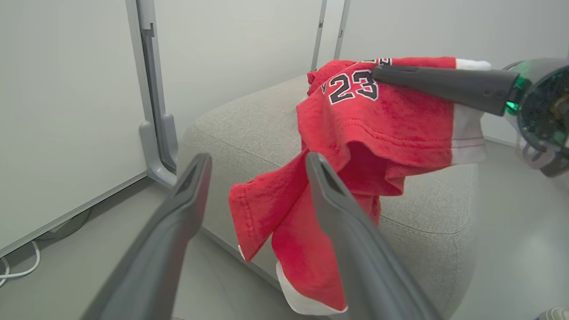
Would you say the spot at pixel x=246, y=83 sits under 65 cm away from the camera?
nope

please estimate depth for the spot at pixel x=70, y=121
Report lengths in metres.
about 0.528 m

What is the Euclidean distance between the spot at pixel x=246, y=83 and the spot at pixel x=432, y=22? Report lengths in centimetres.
about 91.0 cm

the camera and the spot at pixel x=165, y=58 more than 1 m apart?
nope

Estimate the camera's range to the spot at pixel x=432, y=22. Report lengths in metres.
about 1.144 m

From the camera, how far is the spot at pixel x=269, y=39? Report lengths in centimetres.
about 106.5 cm

